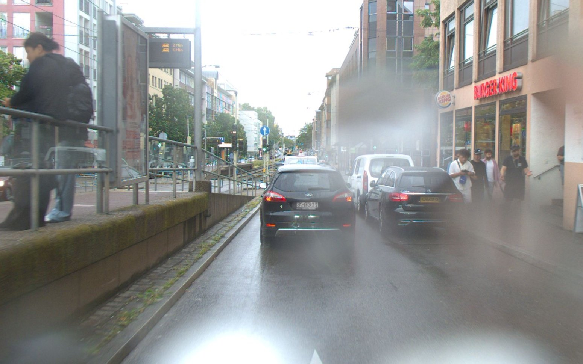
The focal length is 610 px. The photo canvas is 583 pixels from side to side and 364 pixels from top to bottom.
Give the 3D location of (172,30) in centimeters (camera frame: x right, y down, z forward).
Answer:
(-240, -292, 1228)

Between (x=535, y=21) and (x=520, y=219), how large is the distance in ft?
15.3

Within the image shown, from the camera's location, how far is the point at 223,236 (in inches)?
474

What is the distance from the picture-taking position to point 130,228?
661 cm

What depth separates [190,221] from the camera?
35.0 ft

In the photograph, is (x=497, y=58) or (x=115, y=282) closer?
(x=115, y=282)

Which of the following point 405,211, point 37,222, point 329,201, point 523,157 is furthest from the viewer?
point 523,157

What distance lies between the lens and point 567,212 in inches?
501

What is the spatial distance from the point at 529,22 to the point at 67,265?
13378 millimetres

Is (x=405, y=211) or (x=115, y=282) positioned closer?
(x=115, y=282)

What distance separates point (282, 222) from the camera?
10602mm

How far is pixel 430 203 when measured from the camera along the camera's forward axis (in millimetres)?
12502

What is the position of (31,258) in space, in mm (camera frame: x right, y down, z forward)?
(-1787, 502, 4282)

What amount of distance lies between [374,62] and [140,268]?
51.2 meters

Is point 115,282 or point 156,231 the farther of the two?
point 156,231

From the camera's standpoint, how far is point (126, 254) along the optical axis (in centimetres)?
694

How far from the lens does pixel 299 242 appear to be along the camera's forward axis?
1053cm

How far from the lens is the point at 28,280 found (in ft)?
13.9

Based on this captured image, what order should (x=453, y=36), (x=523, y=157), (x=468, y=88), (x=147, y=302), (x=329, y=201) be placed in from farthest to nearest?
(x=453, y=36) > (x=468, y=88) > (x=523, y=157) > (x=329, y=201) > (x=147, y=302)

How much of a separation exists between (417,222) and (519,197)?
311cm

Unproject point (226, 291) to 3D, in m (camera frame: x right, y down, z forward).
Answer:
(-0.78, 1.25, 7.33)

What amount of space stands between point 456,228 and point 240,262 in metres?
5.42

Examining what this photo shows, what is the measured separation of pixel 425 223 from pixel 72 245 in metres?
8.83
